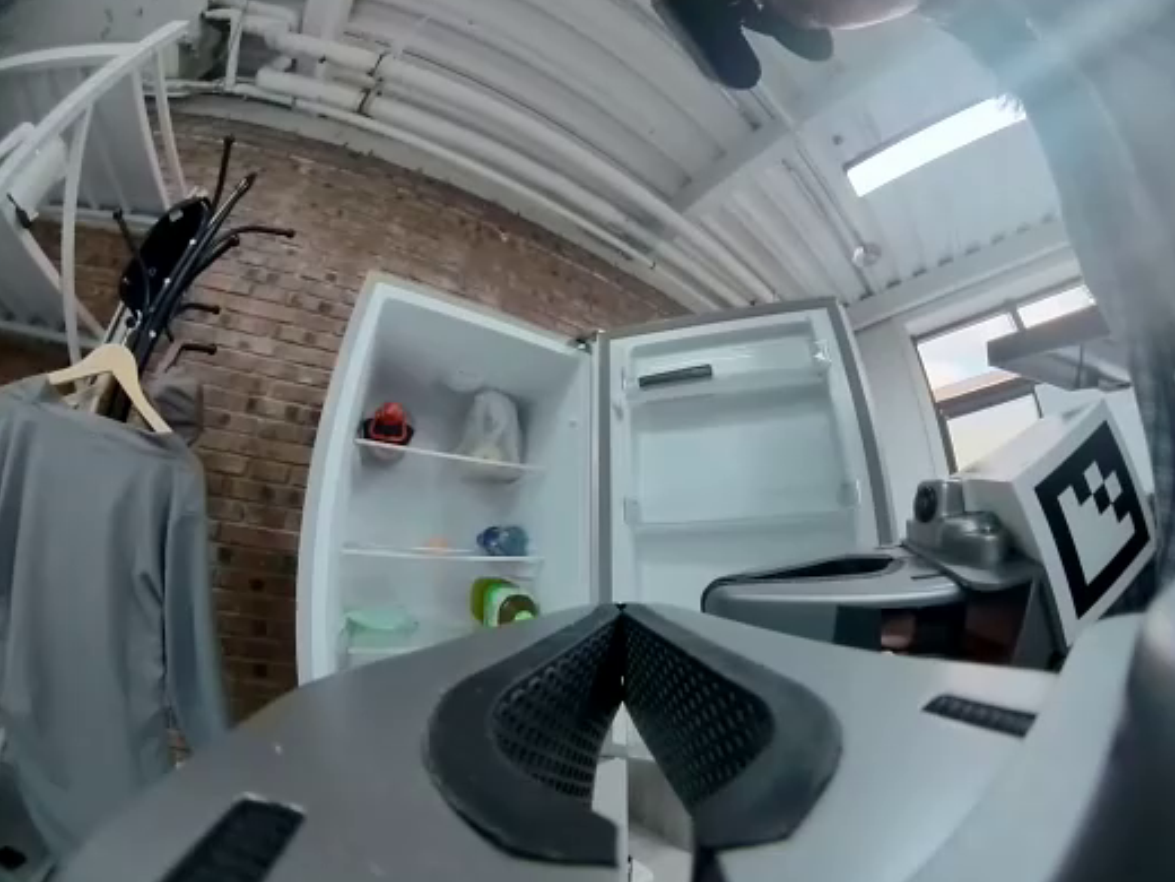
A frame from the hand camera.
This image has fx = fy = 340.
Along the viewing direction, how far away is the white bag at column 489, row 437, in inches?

32.2

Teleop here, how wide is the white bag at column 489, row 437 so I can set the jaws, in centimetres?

14.6

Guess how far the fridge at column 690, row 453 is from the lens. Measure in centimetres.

56.9

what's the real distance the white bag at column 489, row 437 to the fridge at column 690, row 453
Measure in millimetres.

511

